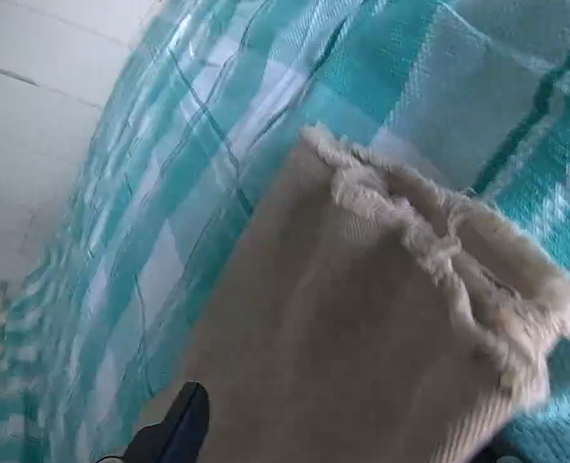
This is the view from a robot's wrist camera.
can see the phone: no
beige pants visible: yes
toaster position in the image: not visible
